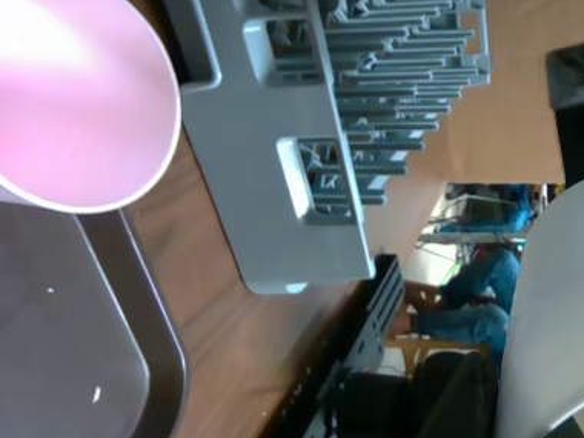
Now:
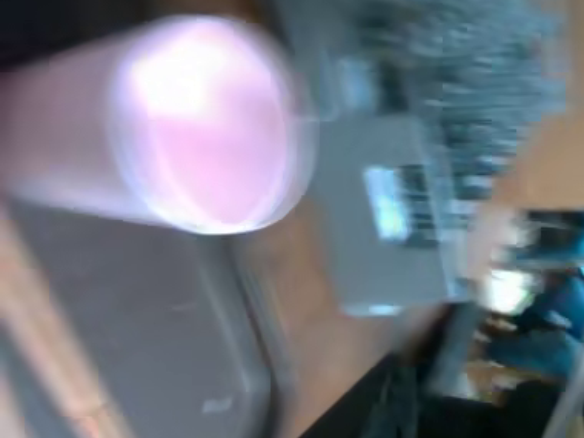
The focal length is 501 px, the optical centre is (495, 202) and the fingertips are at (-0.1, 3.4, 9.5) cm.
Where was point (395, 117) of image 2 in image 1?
[300, 87]
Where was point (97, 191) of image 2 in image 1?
out of view
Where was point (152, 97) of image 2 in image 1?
out of view
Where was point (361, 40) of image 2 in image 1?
out of view
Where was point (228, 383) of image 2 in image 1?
[122, 369]
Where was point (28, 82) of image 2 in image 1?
out of view
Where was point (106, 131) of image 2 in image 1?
out of view
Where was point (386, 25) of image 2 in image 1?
out of view
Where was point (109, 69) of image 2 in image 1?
out of view
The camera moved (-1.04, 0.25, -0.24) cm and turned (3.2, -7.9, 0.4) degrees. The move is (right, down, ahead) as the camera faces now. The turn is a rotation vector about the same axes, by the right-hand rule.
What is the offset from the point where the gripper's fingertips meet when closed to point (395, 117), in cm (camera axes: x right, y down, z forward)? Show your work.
Match in image 1: (300, 87)
Lens distortion: small, but the parallax is too slight for a reliable depth
Depth by eye ≈ 30.6 cm
Right of the camera = (x − centre x) × depth ÷ focal length = (395 − 495) × 30.6 ÷ 501 = -6.1 cm
Down from the camera = (y − centre y) × depth ÷ focal length = (117 − 202) × 30.6 ÷ 501 = -5.2 cm
From the fingertips = (right, down, depth) − fingertips = (-6.1, -5.2, 30.6) − (-0.1, 3.4, 9.5) = (-6.0, -8.6, 21.1) cm
Is that point where the fingertips would close? no
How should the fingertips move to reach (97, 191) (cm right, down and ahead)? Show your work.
Match in image 1: out of view, so can't triangulate
Depth by eye ≈ 16.6 cm
Right of the camera ≈ -13.4 cm
Down from the camera ≈ -0.4 cm
From the fingertips = (right, down, depth) − fingertips = (-13.4, -0.4, 16.6) − (-0.1, 3.4, 9.5) = (-13.3, -3.8, 7.1) cm
Is that point where the fingertips would close? no
